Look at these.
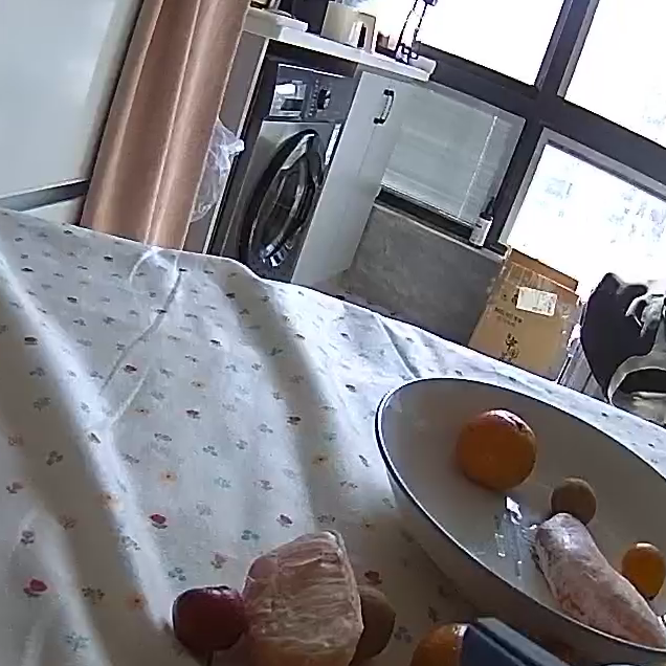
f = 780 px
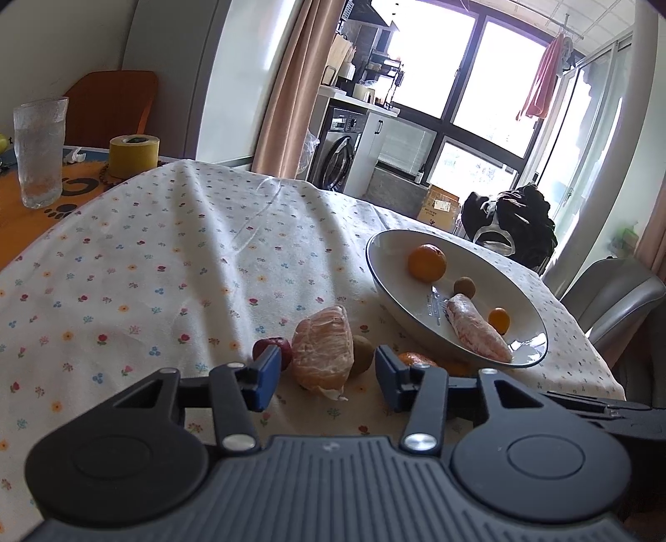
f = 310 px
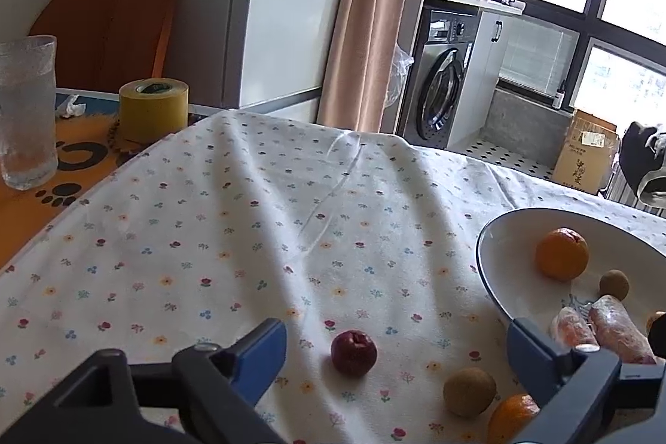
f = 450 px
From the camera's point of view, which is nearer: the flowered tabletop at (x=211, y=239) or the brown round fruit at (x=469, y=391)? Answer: The brown round fruit is closer to the camera.
